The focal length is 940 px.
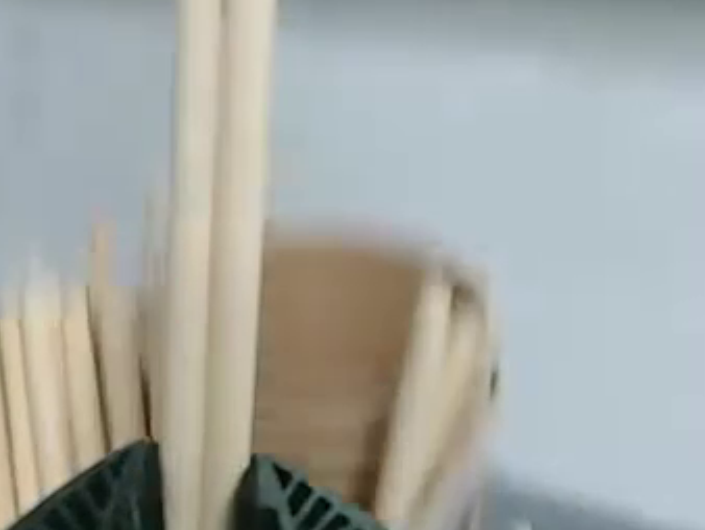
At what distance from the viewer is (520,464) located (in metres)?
0.436

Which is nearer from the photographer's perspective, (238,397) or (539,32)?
(238,397)

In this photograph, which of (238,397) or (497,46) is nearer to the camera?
(238,397)

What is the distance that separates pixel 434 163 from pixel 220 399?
302 millimetres

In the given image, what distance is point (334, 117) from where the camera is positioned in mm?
426

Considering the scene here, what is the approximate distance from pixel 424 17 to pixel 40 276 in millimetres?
268

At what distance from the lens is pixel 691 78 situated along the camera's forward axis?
0.362 metres

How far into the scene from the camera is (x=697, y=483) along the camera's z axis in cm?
40.4

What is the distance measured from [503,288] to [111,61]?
22.3cm

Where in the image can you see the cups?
[355,349]

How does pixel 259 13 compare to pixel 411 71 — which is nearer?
pixel 259 13

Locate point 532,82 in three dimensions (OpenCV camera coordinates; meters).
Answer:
(0.071, -0.073, 0.386)

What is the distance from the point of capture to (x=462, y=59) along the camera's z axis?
39.5 cm

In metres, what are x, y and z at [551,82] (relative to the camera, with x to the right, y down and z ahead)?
(0.078, -0.072, 0.383)

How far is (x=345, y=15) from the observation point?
1.346 ft

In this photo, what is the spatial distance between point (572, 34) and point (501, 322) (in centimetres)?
12.4

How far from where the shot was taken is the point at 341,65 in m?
0.418

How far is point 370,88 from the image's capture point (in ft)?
1.362
